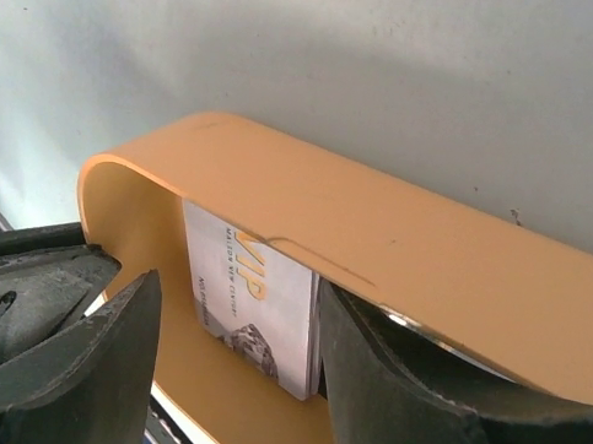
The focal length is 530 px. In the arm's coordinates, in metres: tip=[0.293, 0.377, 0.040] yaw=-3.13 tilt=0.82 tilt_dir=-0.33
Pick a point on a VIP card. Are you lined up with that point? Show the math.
VIP card: at (253, 298)
Spot straight below the gripper: (261, 267)
Offset right in the picture ~ -0.003 m
Offset up in the picture ~ -0.015 m
Picture right, in the arm's axes = (cos(yaw), sin(yaw)) = (cos(-3.13), sin(-3.13)) = (-1.000, -0.012)
Picture up, in the arm's axes = (-sin(yaw), cos(yaw)) = (0.012, -1.000)
Move = offset right * picture right + offset up * picture up = -0.003 * (-1.000, -0.012) + (-0.015) * (0.012, -1.000) = (0.003, 0.015) m
New position = tip + move = (0.293, 0.377) + (0.003, 0.015) = (0.296, 0.392) m
Distance to move = sqrt(0.003**2 + 0.015**2) = 0.015 m
Lined up (within 0.02 m)? 0.015 < 0.02, so yes
